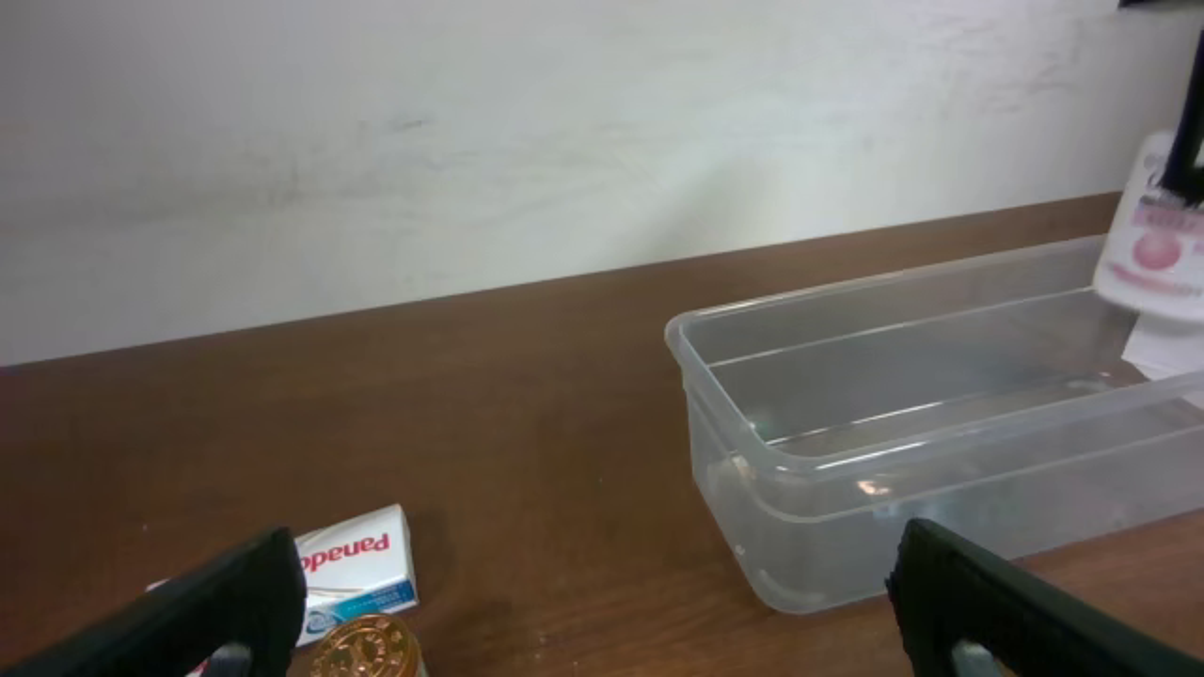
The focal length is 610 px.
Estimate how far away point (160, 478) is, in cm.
40.0
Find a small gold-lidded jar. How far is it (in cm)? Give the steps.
Position in the image: (369, 647)
Edge pixels: (318, 645), (418, 645)
Apparent size = 418 - 318 = 100 px
Physical size ~ 3.8 cm
Depth = focal length * physical size / apparent size = 610 * 3.8 / 100 = 23.2 cm
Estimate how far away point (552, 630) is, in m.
0.28
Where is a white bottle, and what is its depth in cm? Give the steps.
Position in the image: (1152, 262)
Edge pixels: (1149, 138), (1149, 311)
Apparent size = 311 - 138 = 173 px
Physical size ~ 9.8 cm
Depth = focal length * physical size / apparent size = 610 * 9.8 / 173 = 34.6 cm
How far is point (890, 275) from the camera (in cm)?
33.8
